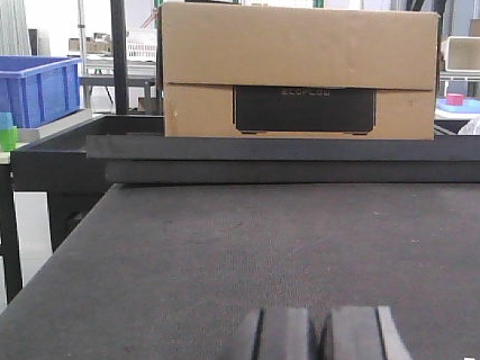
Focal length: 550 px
### Give me a length estimate for the cardboard box at pixel (250, 70).
a) 956 mm b) 2017 mm c) 215 mm d) 453 mm
d

### Can the hand, opened 100 mm, get around the cardboard box at pixel (250, 70)?
a) Yes b) No
b

### how far away is the large blue bin at pixel (35, 87) from the camera in this shot
a) 3000 mm b) 1412 mm c) 2058 mm
b

